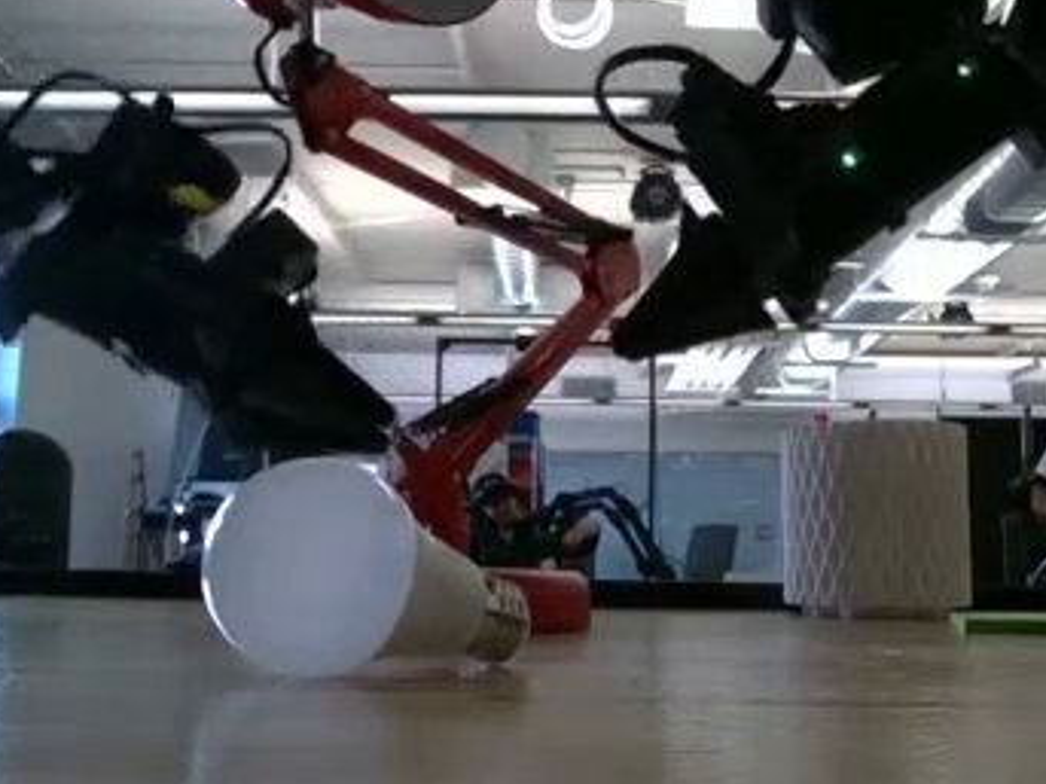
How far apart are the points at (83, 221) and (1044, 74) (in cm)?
48.9
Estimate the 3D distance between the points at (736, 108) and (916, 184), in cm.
8.7
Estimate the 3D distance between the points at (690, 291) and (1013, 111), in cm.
15.7
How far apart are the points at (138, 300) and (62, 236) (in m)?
0.053
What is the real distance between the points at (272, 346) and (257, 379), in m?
0.019
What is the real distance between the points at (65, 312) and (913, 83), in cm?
42.8
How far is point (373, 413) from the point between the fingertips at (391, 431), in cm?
2.9
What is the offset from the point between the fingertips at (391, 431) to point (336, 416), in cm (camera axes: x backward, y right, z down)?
3.3, -2.3, -0.7
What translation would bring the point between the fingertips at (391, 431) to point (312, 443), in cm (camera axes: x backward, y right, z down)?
-1.3, -4.7, 0.7
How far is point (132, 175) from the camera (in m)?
0.535
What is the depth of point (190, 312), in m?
0.452
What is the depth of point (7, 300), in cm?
50.9
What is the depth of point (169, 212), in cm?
54.4
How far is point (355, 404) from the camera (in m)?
0.520
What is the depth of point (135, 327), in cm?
51.3
